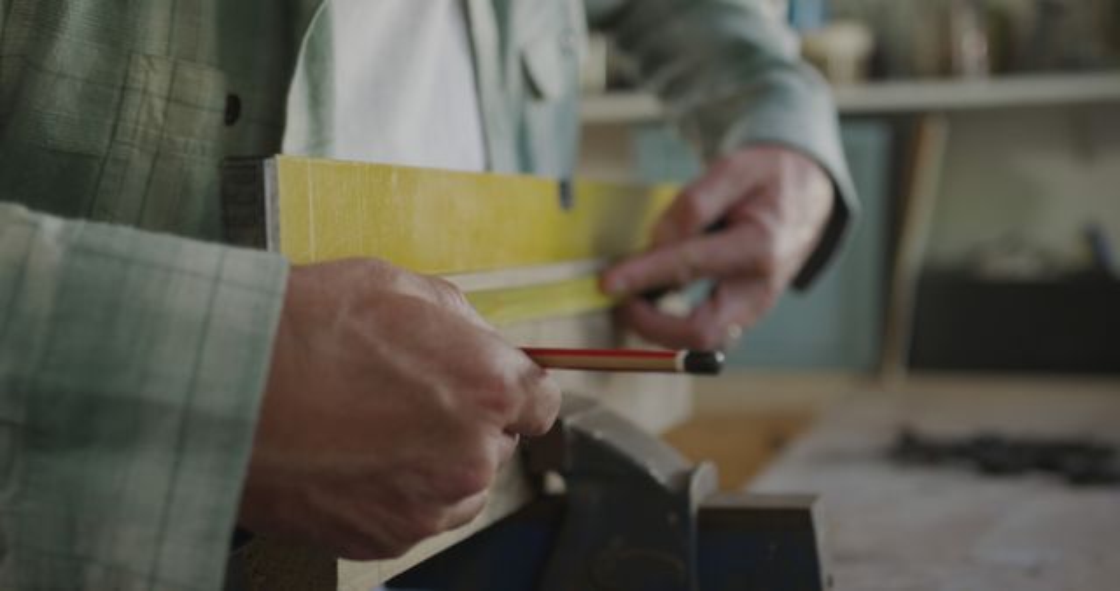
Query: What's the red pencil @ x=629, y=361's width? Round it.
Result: Roughly 0.01 m
